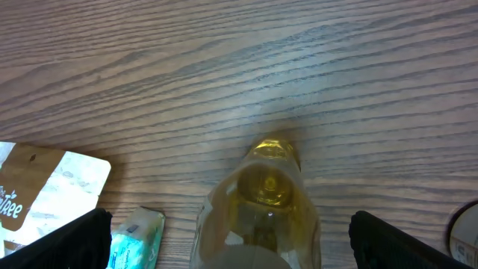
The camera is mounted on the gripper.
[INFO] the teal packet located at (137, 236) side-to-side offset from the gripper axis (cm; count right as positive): -7.4
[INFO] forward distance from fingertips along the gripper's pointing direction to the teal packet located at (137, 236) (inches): 2.3
